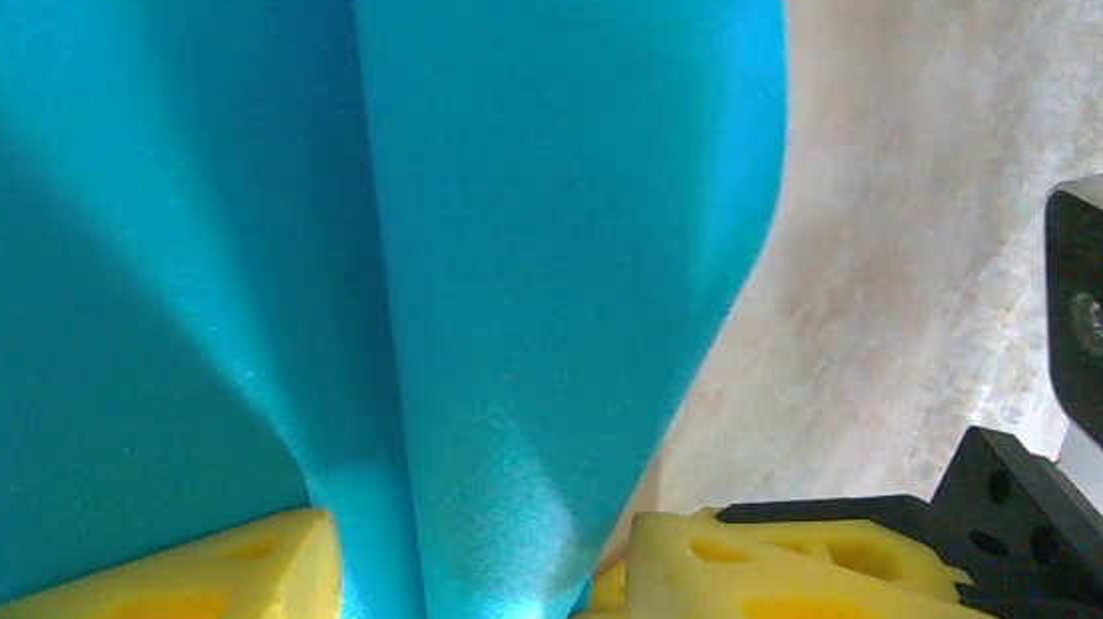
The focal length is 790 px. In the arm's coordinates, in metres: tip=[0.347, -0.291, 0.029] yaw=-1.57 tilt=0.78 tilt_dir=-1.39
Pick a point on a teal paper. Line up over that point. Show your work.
Teal paper: pixel (548, 78)
Spot straight below the gripper: (462, 536)
Error right in the image ≈ 0.006 m
Error up in the image ≈ 0.055 m
Image right, in the arm's axes = (cos(yaw), sin(yaw)) = (cos(-1.57), sin(-1.57)) = (0.001, -1.000)
Image up, in the arm's axes = (-sin(yaw), cos(yaw)) = (1.000, 0.001)
Move = error right · image right + error up · image up = 0.006 · (0.001, -1.000) + 0.055 · (1.000, 0.001) = (0.055, -0.006) m
Goal = tip + move = (0.347, -0.291) + (0.055, -0.006) = (0.402, -0.297) m
Distance to move = √(0.055² + (-0.006)²) = 0.055 m
Lined up before the move (within 0.02 m)? 0.055 ≥ 0.02, so no
